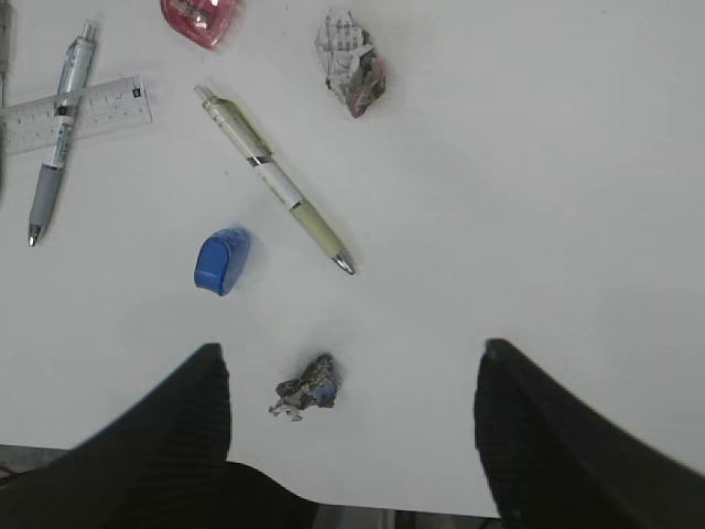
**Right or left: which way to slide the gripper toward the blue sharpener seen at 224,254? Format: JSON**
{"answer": "left"}

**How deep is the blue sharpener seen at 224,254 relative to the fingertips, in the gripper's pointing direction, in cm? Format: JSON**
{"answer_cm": 18.3}

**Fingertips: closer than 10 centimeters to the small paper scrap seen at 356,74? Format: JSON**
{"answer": false}

